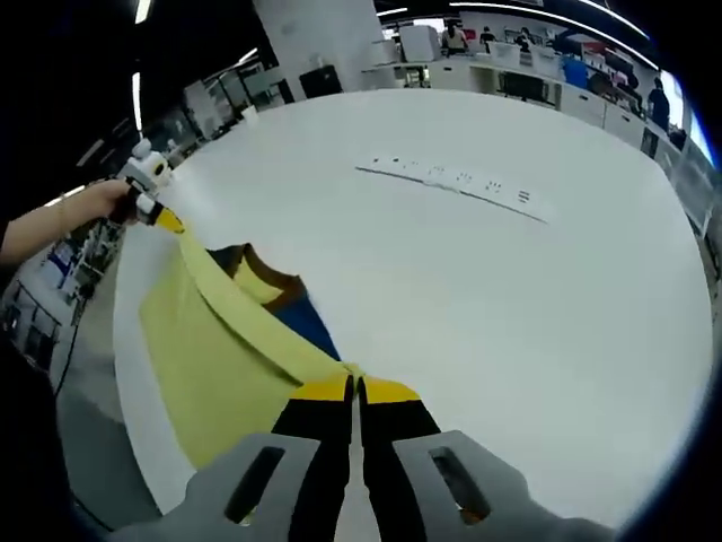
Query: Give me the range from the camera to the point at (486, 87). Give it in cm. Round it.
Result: Roughly 157 cm.
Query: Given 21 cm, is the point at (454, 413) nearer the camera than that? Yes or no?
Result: Yes.
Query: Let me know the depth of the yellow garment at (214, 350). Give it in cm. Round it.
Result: Roughly 20 cm.
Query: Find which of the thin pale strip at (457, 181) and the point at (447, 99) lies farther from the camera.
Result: The point at (447, 99).
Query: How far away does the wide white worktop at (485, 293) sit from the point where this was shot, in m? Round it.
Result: Roughly 0.18 m.
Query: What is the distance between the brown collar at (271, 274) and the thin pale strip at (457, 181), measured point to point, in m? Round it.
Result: Roughly 0.26 m.
